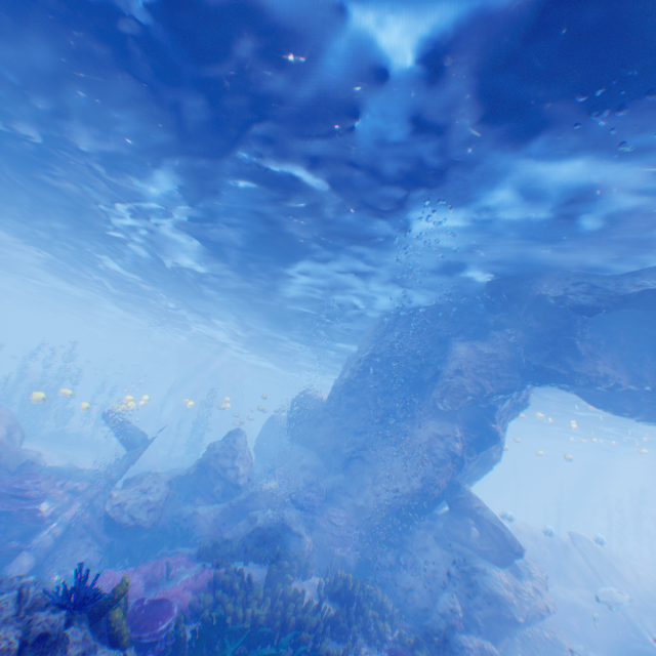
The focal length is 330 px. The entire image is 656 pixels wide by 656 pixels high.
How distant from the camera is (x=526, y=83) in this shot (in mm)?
5832

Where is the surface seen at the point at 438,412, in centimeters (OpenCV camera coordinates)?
(476, 365, 1417)

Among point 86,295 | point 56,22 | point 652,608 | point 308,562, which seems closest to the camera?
point 56,22

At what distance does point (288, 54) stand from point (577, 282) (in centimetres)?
1000

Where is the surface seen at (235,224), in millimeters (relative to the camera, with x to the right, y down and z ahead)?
(-3606, -4004, 12750)

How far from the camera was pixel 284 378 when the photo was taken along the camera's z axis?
189 feet

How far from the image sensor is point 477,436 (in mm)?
14227

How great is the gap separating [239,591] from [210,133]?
443 inches

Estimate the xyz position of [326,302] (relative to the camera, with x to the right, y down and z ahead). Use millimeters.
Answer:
(-86, -1397, 18250)

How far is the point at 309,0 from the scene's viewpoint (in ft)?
17.9

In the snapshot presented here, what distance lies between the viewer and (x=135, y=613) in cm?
592

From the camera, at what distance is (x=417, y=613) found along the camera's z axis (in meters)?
11.1

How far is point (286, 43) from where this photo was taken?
6156 mm

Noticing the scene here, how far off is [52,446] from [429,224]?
103ft

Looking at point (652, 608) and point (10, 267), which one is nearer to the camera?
point (652, 608)

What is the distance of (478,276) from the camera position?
39.6ft

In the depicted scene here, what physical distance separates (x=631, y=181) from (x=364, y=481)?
14.1m

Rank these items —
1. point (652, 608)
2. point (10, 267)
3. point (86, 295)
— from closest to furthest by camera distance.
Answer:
point (652, 608), point (10, 267), point (86, 295)

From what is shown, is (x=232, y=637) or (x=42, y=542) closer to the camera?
(x=232, y=637)

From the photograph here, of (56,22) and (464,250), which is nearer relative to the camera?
(56,22)

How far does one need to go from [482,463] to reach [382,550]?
6.90 meters

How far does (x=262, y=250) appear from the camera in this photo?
14203 mm

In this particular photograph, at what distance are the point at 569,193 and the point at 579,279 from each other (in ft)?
11.6
